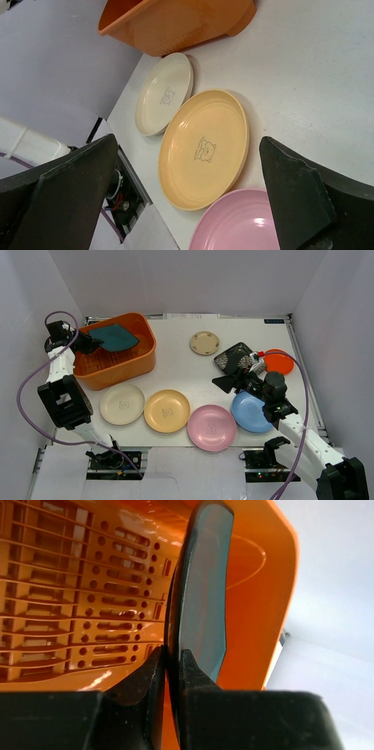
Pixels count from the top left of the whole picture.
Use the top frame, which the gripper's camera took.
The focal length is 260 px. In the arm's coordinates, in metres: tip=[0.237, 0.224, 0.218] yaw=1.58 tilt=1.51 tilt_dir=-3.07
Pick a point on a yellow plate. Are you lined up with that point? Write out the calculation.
Yellow plate: at (205, 149)
Spot straight below the gripper: (328, 205)
Offset right in the image ≈ -0.171 m
Offset up in the image ≈ 0.120 m
Image right, in the arm's axes = (cos(yaw), sin(yaw)) = (cos(1.58), sin(1.58)) = (-0.009, 1.000)
Image up, in the arm's axes = (-sin(yaw), cos(yaw)) = (-1.000, -0.009)
Move = offset right * image right + offset up * image up = -0.171 * (-0.009, 1.000) + 0.120 * (-1.000, -0.009) = (-0.118, -0.172) m
New position = tip + move = (0.237, 0.224) + (-0.118, -0.172) = (0.119, 0.052) m
Distance to move = sqrt((-0.118)^2 + (-0.172)^2) = 0.209 m
Lined up (within 0.02 m)? 0.209 >= 0.02, so no
